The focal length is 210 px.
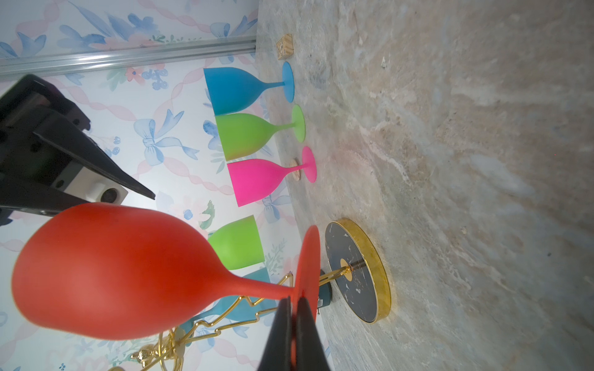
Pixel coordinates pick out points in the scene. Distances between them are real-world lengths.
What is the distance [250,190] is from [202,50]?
57.0cm

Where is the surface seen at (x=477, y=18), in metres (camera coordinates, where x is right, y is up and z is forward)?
(0.111, 0.097, 0.125)

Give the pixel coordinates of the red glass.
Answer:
(112, 272)

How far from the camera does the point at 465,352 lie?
188 mm

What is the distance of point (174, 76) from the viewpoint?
2.247 ft

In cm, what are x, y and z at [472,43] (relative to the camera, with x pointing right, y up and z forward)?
(11.3, 8.6, 13.0)

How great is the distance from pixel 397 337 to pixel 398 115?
272 mm

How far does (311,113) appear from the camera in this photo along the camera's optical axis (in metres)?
0.380

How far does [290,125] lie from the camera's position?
0.449 m

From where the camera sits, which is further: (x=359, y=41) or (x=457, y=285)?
(x=359, y=41)

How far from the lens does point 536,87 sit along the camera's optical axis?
10.9 cm

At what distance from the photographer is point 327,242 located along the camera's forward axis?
400 millimetres

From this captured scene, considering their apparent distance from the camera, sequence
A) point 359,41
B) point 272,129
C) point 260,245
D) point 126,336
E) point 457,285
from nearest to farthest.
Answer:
point 126,336 < point 457,285 < point 359,41 < point 260,245 < point 272,129

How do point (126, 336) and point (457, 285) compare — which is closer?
point (126, 336)

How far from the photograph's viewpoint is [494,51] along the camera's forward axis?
4.77 inches

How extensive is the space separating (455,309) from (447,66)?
19.0 cm

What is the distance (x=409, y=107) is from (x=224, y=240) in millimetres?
312

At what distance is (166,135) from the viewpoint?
66.7 centimetres
